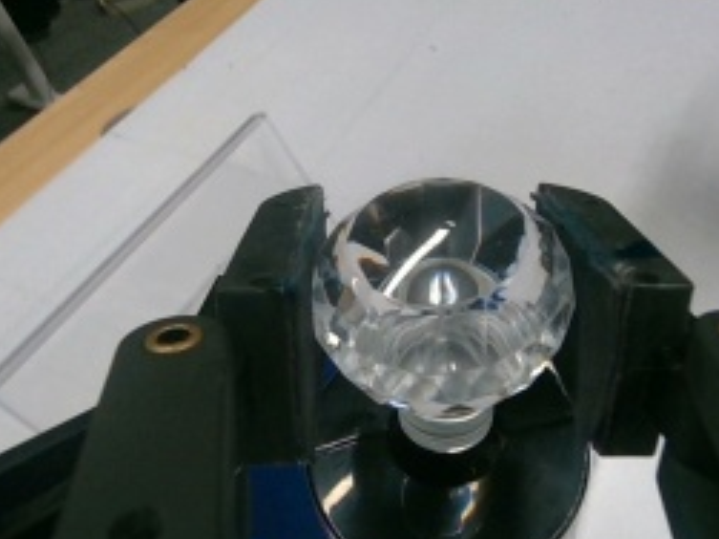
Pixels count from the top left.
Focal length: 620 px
(1) Less than 33 inches from the camera: is that where the spot at pixel x=688, y=44 is? (Y/N)
Solution: Y.
(2) Find the real distance, not the image one, between the spot at pixel x=330, y=468 and the spot at pixel x=299, y=10. Report lengths in inches.
Solution: Estimated: 17.8 inches.
(3) Estimate the camera's range to the spot at pixel x=554, y=7. Report lengths in inches.
Solution: Depth: 17.6 inches.
(4) Work out which of the spot at pixel x=84, y=15 and the spot at pixel x=299, y=10 is closer to the camera.
Solution: The spot at pixel x=299, y=10 is the nearer one.
(5) What's the range from the camera to the spot at pixel x=330, y=468 (inches)?
Solution: Looks like 4.1 inches.
(6) Report the depth value at the spot at pixel x=373, y=47. Report lengths in inches.
Solution: Maybe 17.4 inches.
